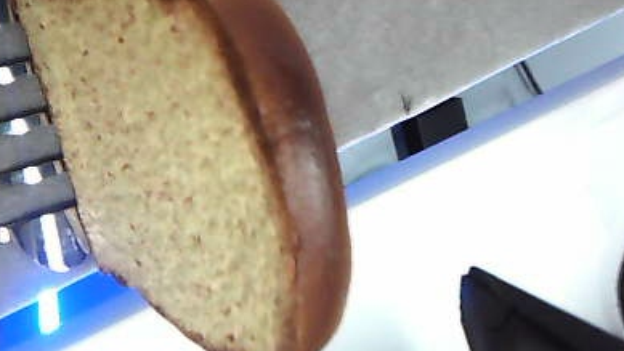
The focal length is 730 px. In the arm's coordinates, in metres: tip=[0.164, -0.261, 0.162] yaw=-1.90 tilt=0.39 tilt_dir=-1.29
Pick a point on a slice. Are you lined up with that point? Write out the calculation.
Slice: pixel (175, 154)
Where the gripper would land: (119, 196)
Gap right in the picture ≈ 0.006 m
Gap up in the picture ≈ 0.019 m
Picture right, in the arm's axes = (cos(yaw), sin(yaw)) = (cos(-1.90), sin(-1.90)) = (-0.323, -0.946)
Picture up, in the arm's axes = (-sin(yaw), cos(yaw)) = (0.946, -0.323)
Move = gap right · picture right + gap up · picture up = 0.006 · (-0.323, -0.946) + 0.019 · (0.946, -0.323) = (0.016, -0.012) m
New position = tip + move = (0.164, -0.261) + (0.016, -0.012) = (0.180, -0.273) m
Distance to move = √(0.016² + (-0.012)²) = 0.02000 m
Lined up (within 0.02 m)? 0.02000 ≥ 0.02, so no
